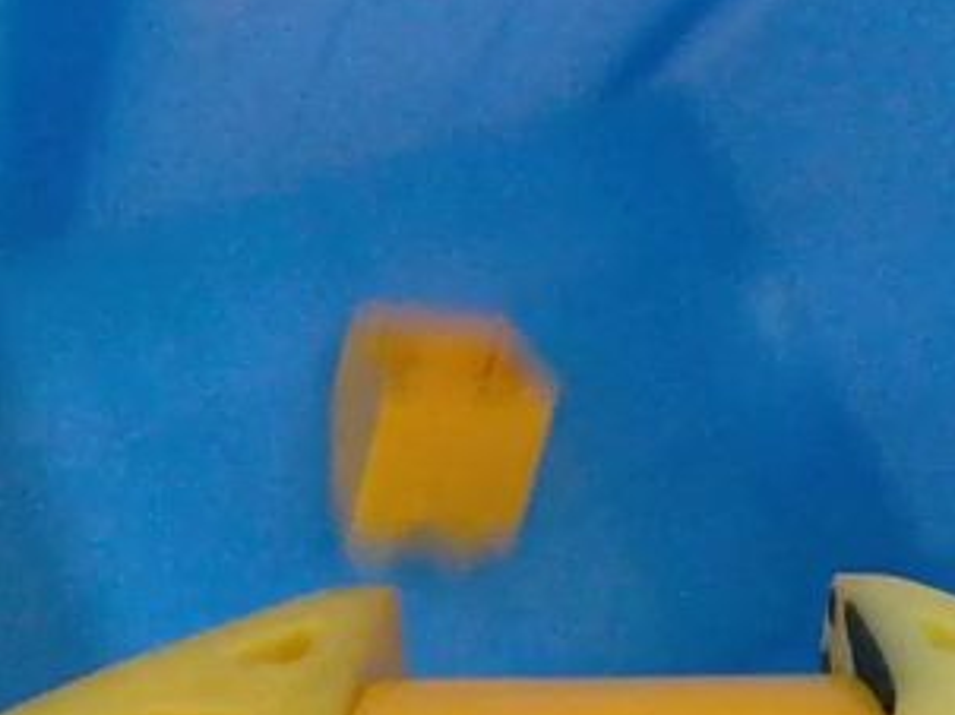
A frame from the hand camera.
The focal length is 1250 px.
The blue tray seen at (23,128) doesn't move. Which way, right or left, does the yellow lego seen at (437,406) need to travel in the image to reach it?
left
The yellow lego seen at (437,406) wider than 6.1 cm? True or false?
false
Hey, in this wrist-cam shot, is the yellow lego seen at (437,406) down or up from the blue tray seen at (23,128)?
down
